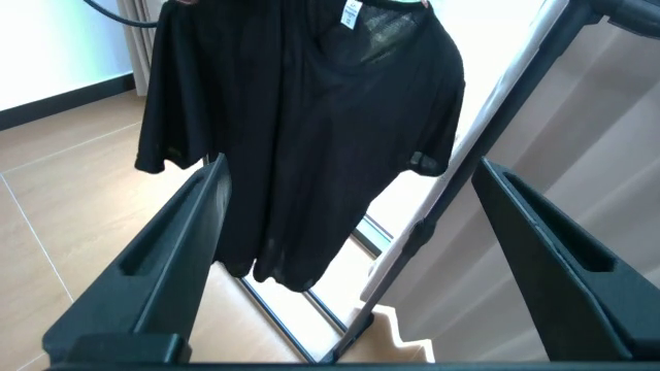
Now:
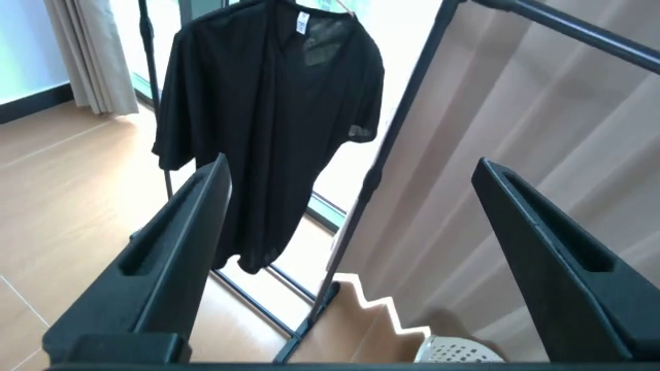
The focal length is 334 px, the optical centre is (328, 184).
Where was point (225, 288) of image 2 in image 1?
[252, 302]
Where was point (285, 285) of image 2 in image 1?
[317, 311]
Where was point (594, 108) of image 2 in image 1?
out of view
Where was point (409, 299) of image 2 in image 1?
[454, 347]
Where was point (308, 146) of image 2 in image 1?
[347, 186]
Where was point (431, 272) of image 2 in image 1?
[482, 329]
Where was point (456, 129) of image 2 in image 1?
[540, 176]
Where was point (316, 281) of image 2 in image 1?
[348, 309]
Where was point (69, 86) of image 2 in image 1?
[133, 75]
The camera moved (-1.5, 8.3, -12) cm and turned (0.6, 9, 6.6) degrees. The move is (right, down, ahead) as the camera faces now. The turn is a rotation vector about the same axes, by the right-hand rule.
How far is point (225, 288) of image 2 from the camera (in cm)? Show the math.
Match in image 1: (252, 302)
Lens distortion: small
With the camera's turn undone = (252, 302) rotated by (-0.6, -9, -6.6) degrees = (209, 323)
Shift in y = 323 - 288 = 35 px
Pixels from centre = 323 - 184 = 139 px
Depth = (focal length · move down - pixels from centre · move ahead) / shift = (334 · 8.3 - 139 · (-12)) / 35 = (2772.2 - (-1668)) / 35 = 4440.2 / 35 = 126.9 cm
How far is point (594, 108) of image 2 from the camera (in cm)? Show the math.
Match in image 1: out of view, so can't triangulate
Depth ≈ 58.8 cm
